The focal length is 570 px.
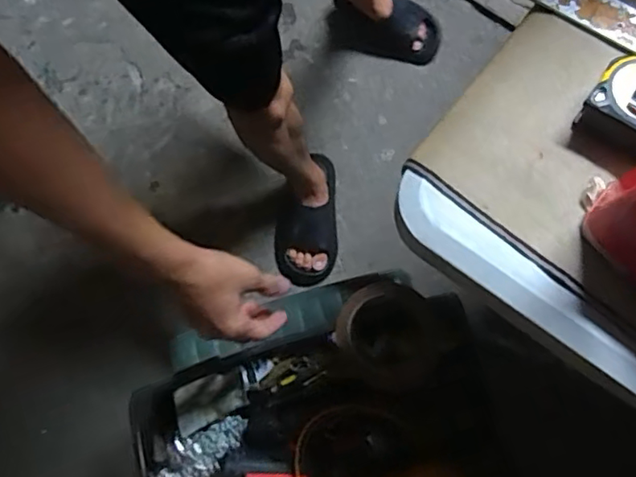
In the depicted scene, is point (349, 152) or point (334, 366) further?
point (349, 152)

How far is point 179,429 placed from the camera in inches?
26.46

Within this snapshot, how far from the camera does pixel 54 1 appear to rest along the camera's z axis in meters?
1.416

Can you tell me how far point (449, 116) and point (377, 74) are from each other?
90.8 centimetres

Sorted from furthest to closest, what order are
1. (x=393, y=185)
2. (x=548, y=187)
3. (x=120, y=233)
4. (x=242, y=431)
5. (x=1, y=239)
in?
(x=1, y=239) → (x=393, y=185) → (x=242, y=431) → (x=120, y=233) → (x=548, y=187)

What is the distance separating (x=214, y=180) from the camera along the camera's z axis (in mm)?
1264

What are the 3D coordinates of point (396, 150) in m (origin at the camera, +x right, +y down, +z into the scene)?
(0.174, -0.190, 1.200)

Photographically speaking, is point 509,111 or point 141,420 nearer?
point 509,111

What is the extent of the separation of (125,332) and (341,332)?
29.62 inches

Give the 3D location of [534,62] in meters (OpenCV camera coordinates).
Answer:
(0.168, -0.137, 0.410)

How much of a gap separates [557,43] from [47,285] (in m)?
1.143

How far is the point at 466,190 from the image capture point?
1.256ft

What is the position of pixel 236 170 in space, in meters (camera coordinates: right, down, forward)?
(-0.163, -0.150, 1.271)

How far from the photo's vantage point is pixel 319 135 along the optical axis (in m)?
1.231

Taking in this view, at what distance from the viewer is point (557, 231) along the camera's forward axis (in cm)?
36.4

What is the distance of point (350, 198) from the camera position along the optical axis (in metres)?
1.189

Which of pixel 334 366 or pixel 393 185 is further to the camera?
pixel 393 185

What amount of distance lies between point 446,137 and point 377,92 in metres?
0.896

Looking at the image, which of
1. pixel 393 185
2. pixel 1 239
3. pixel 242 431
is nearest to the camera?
pixel 242 431

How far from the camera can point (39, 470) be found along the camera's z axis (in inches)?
46.18

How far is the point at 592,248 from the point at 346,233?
0.824 metres

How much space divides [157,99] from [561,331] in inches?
45.43

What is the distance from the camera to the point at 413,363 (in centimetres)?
63.9
